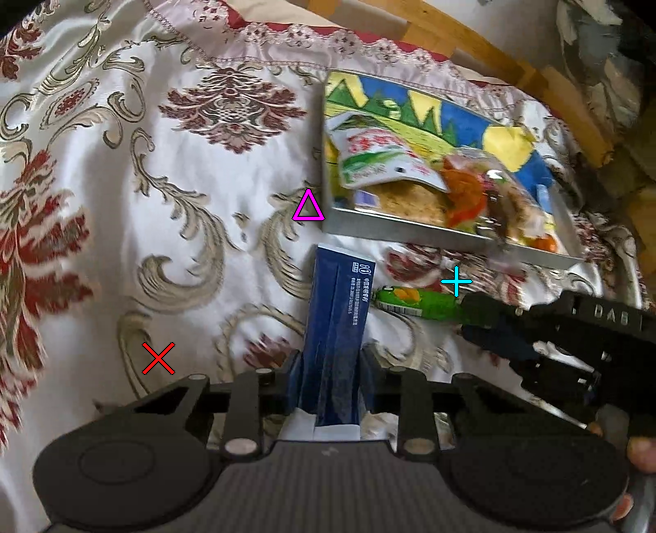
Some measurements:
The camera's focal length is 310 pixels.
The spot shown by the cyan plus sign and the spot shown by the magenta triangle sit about 14.0 centimeters from each other.
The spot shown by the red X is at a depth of 14.2 centimeters.
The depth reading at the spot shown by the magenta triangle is 24.8 centimeters.
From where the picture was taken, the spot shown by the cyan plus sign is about 23.9 centimeters away.
